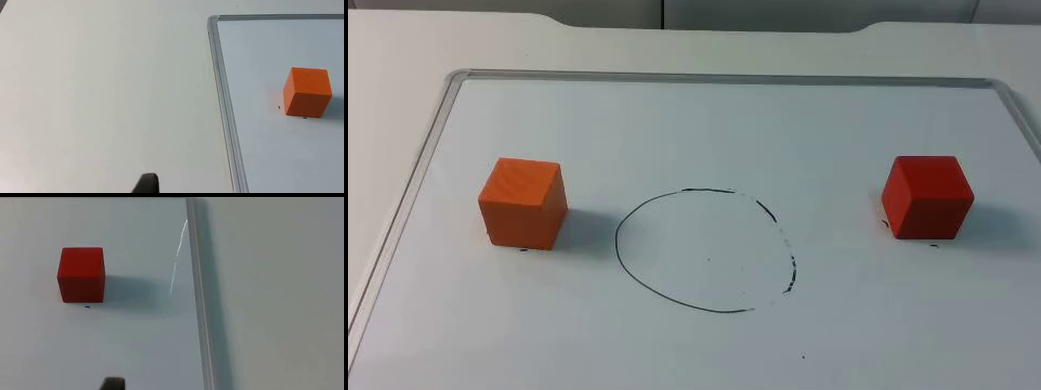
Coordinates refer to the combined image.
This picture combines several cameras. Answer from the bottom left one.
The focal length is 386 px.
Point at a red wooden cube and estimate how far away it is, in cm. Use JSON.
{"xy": [81, 275], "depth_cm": 43.9}
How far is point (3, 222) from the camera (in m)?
0.585
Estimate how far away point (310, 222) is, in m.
0.574
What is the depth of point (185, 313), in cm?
46.6
